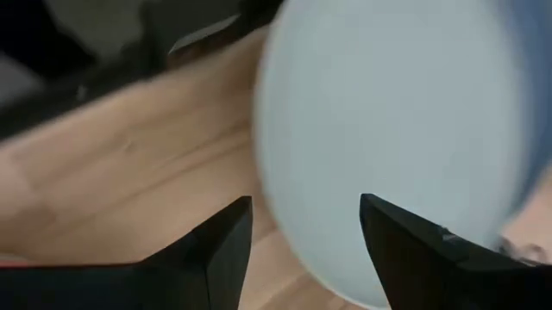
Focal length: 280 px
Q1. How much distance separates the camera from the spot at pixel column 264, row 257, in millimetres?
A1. 223 millimetres

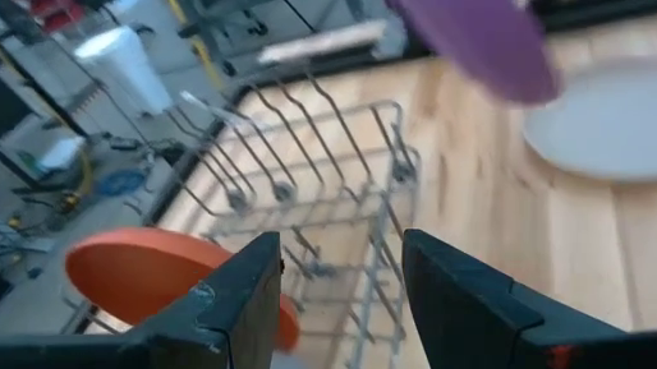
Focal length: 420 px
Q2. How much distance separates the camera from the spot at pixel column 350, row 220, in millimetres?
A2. 494 millimetres

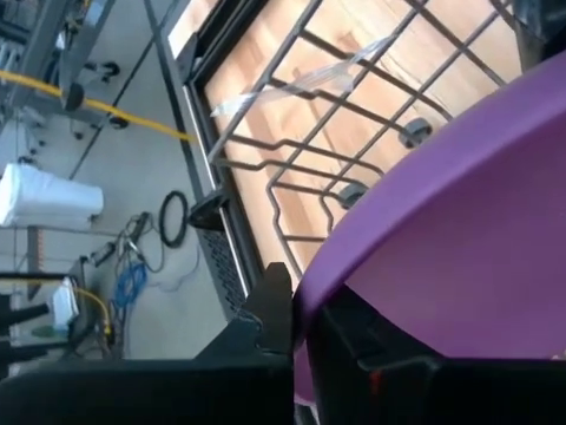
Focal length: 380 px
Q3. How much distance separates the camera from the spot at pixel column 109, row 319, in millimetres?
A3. 2445 millimetres

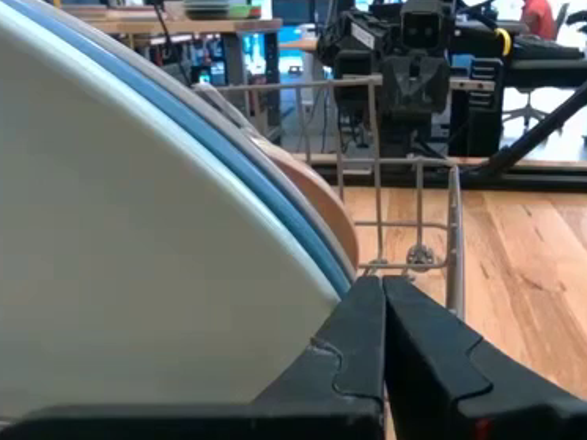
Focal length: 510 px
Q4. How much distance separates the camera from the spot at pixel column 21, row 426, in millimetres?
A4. 37 millimetres

